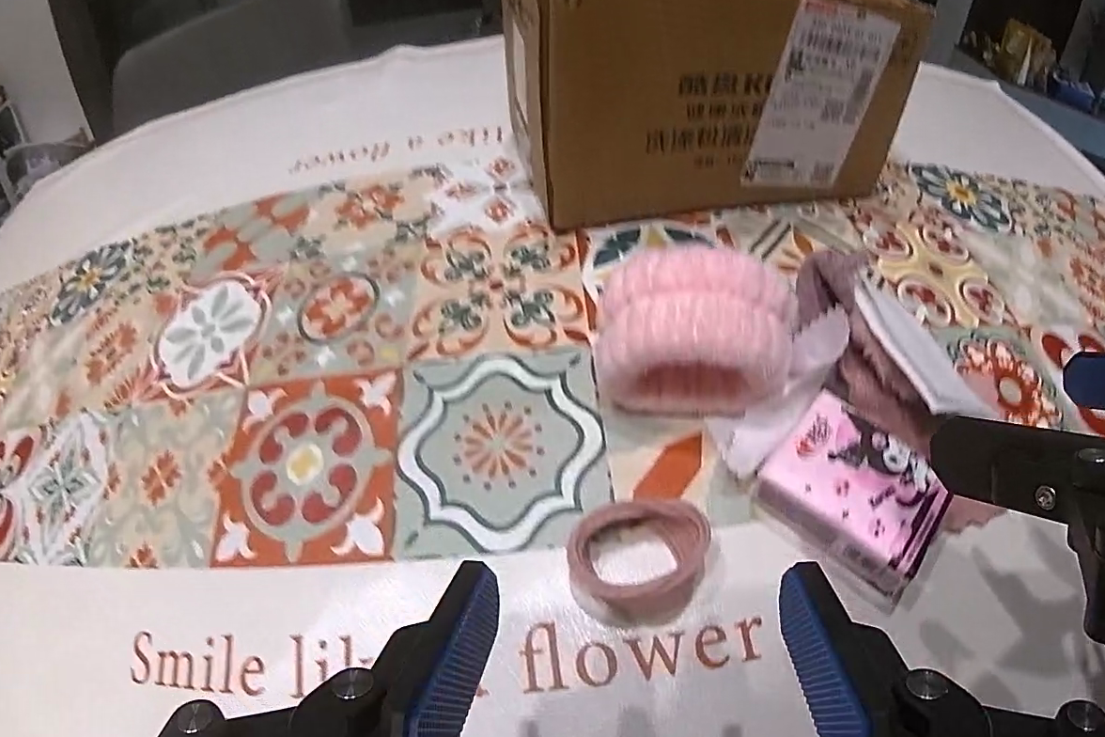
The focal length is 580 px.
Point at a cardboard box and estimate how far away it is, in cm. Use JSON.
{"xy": [674, 77], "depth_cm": 25.0}
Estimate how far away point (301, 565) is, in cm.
20.1
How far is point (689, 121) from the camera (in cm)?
27.6
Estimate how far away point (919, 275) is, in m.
0.323
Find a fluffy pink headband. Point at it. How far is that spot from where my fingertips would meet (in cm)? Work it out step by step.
Where the fingertips would meet: at (637, 576), depth ≈ 13.1 cm
Fluffy pink headband: at (694, 327), depth ≈ 20.6 cm
Ahead = object depth - fingertip depth = 20.6 - 13.1 = 7.5 cm
Right of the fingertips ≈ 2.1 cm
Down from the fingertips ≈ -7.0 cm
Total distance = √(ahead² + right² + down²) = √(7.5² + 2.1² + (-7.0)²) = 10.5 cm
